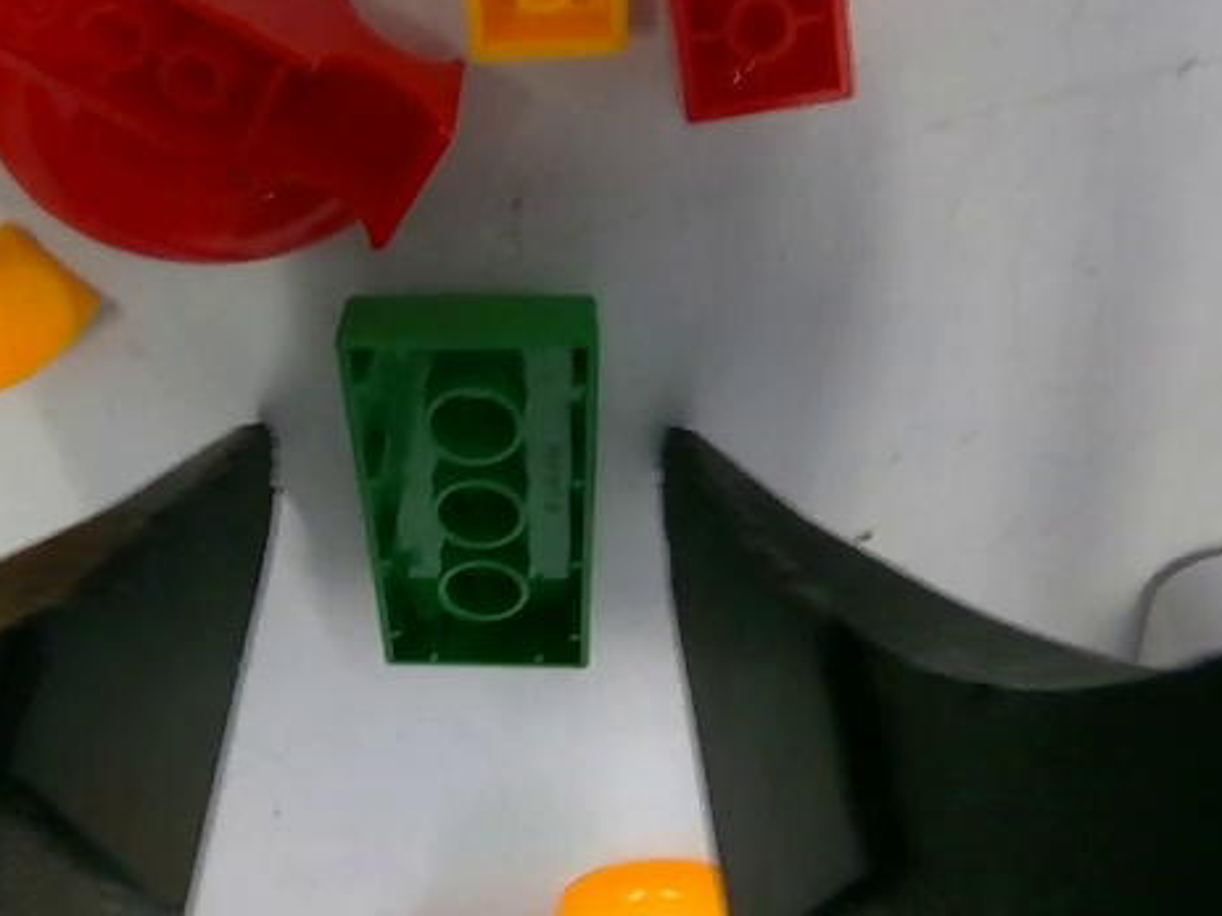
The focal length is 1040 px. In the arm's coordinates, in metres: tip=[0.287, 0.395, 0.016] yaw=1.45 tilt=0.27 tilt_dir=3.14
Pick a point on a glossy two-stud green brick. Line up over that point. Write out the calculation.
Glossy two-stud green brick: at (471, 389)
Where the gripper would land: (464, 448)
Gap right in the image ~ 0.002 m
Gap up in the image ~ 0.019 m
Image right, in the arm's axes = (cos(yaw), sin(yaw)) = (cos(1.45), sin(1.45)) = (0.121, 0.993)
Image up, in the arm's axes = (-sin(yaw), cos(yaw)) = (-0.993, 0.121)
Move = gap right * image right + gap up * image up = 0.002 * (0.121, 0.993) + 0.019 * (-0.993, 0.121) = (-0.019, 0.004) m
New position = tip + move = (0.287, 0.395) + (-0.019, 0.004) = (0.268, 0.399) m
Distance to move = sqrt((-0.019)**2 + 0.004**2) = 0.019 m
Lined up before moving (within 0.02 m)? 0.019 < 0.02, so yes
